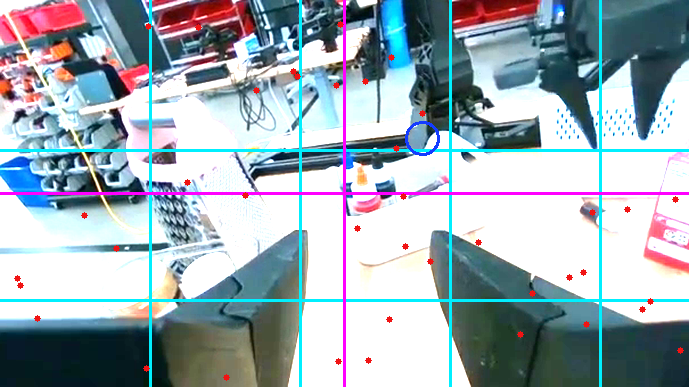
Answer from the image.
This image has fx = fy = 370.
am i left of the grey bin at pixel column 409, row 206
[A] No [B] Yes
[B] Yes

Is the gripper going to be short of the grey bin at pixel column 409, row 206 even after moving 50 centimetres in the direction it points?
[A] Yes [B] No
[B] No

